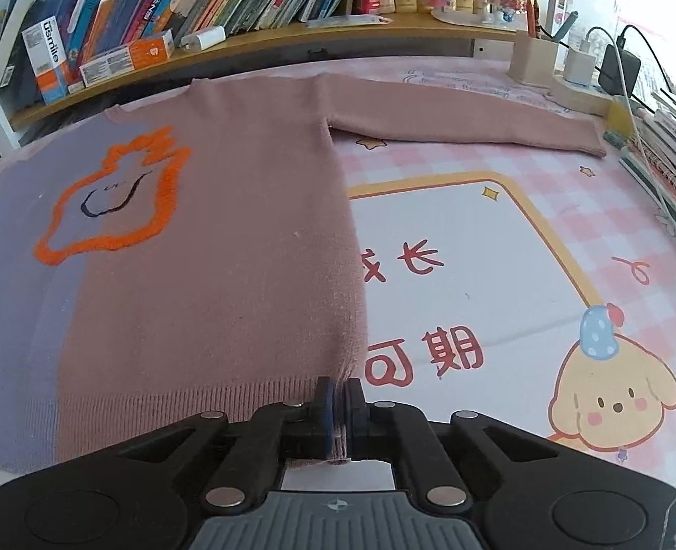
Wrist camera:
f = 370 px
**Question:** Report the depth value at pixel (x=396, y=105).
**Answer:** around 350 mm

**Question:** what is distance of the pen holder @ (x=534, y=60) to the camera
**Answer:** around 392 mm

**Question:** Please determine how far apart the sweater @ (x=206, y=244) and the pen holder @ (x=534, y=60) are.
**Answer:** around 466 mm

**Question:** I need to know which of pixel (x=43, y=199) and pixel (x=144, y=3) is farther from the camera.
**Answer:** pixel (x=144, y=3)

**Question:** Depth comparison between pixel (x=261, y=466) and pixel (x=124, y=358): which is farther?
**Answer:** pixel (x=124, y=358)

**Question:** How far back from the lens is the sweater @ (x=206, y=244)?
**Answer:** around 229 mm

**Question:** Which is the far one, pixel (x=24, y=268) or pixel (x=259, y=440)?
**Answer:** pixel (x=24, y=268)

